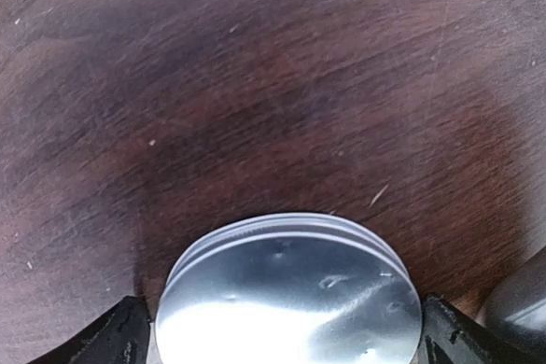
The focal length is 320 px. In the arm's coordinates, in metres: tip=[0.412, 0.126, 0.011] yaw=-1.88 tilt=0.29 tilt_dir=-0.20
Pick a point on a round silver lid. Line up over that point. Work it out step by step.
Round silver lid: pixel (284, 293)
Going straight down, the gripper lands at: (280, 318)
Offset right in the picture ≈ 0.001 m
Offset up in the picture ≈ 0.019 m
Picture right, in the arm's axes = (cos(yaw), sin(yaw)) = (cos(-1.88), sin(-1.88)) = (-0.304, -0.953)
Picture up, in the arm's axes = (-sin(yaw), cos(yaw)) = (0.953, -0.304)
Move = offset right * picture right + offset up * picture up = 0.001 * (-0.304, -0.953) + 0.019 * (0.953, -0.304) = (0.018, -0.007) m
New position = tip + move = (0.412, 0.126) + (0.018, -0.007) = (0.430, 0.119) m
Length of the move = sqrt(0.018^2 + (-0.007)^2) = 0.019 m
Lined up before the move (within 0.02 m)? 0.019 < 0.02, so yes
